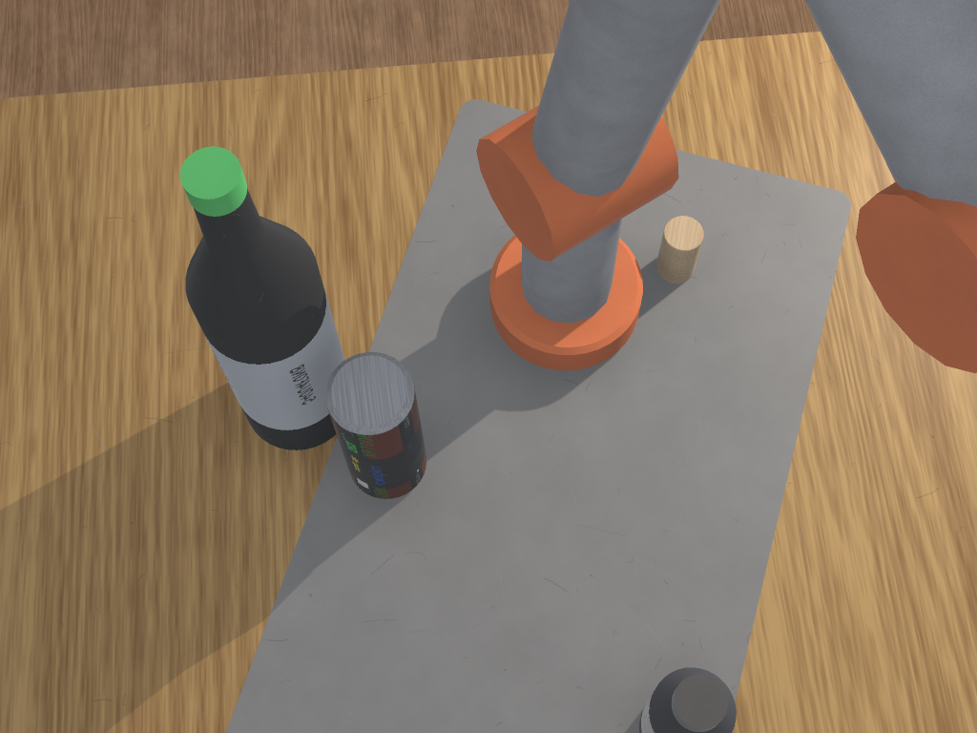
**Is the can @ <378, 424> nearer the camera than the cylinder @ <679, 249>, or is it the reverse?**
The can.

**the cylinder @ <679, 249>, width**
1.1 inches.

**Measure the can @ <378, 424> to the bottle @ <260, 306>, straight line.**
4.0 inches.

